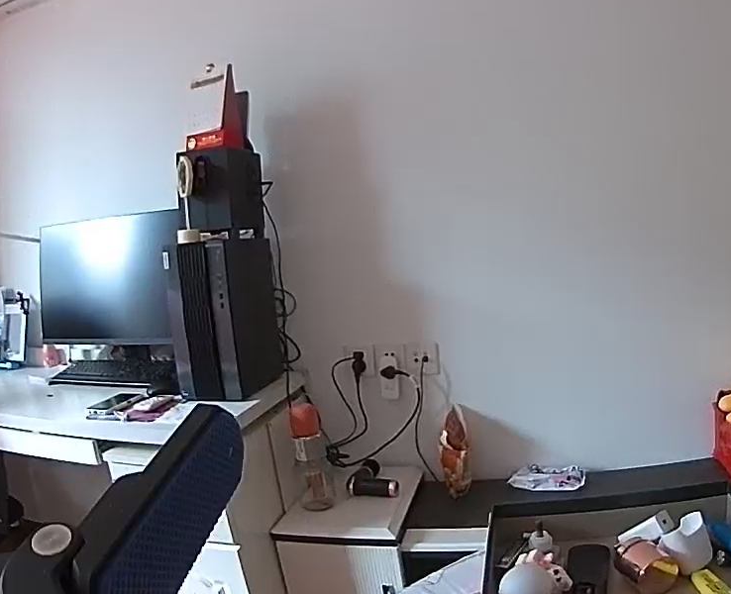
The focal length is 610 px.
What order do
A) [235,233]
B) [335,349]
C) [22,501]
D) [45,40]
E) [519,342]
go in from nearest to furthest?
[235,233], [519,342], [335,349], [45,40], [22,501]

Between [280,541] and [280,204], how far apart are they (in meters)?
0.884

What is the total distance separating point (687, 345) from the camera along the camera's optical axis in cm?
143.7

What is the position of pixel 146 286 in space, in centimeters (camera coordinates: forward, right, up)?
(162.5, -61.4, 1.7)

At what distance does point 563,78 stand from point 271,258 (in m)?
0.903

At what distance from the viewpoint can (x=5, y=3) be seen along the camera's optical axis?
1.857 metres

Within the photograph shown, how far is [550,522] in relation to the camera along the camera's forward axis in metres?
0.639

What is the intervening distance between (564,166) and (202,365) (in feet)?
3.355

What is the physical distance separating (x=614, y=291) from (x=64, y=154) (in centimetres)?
179.0

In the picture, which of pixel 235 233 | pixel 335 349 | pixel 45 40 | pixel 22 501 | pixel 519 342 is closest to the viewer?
pixel 235 233

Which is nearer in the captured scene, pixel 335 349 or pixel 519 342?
pixel 519 342

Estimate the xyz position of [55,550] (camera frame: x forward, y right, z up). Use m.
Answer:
(0.083, -0.051, -0.041)

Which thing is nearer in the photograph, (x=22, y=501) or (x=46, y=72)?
(x=46, y=72)

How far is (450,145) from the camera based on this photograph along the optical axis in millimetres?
1548

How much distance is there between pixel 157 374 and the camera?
160.7 centimetres

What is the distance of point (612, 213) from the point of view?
57.45 inches

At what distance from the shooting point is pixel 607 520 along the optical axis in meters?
0.623

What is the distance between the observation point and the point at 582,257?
1.488 m

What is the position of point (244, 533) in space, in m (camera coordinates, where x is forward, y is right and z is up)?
(1.233, -0.277, -0.506)

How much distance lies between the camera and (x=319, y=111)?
162.9 centimetres

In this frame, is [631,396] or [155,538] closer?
[155,538]

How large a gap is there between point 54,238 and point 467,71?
1.316 metres

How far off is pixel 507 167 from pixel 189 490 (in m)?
1.508
